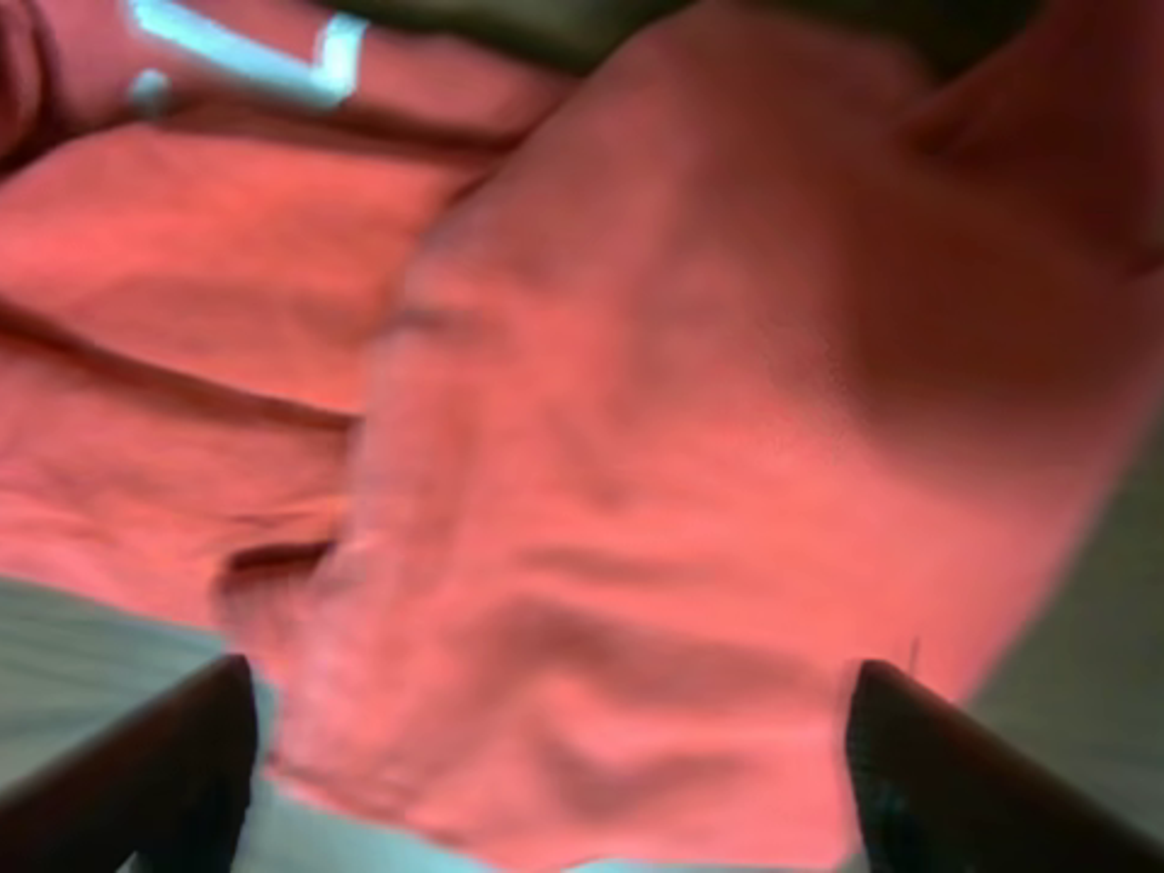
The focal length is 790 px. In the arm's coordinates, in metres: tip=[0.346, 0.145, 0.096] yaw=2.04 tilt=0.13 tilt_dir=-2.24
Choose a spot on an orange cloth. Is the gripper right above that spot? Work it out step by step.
Orange cloth: pixel (692, 377)
Going straight down, the gripper lands at: (575, 474)
Gap right in the image ≈ 0.024 m
Gap up in the image ≈ 0.023 m
Image right, in the arm's axes = (cos(yaw), sin(yaw)) = (cos(2.04), sin(2.04)) = (-0.452, 0.892)
Image up, in the arm's axes = (-sin(yaw), cos(yaw)) = (-0.892, -0.452)
Move = gap right · image right + gap up · image up = 0.024 · (-0.452, 0.892) + 0.023 · (-0.892, -0.452) = (-0.031, 0.011) m
New position = tip + move = (0.346, 0.145) + (-0.031, 0.011) = (0.315, 0.156) m
Distance to move = √((-0.031)² + 0.011²) = 0.033 m
Lined up (within 0.02 m)? 0.033 ≥ 0.02, so no
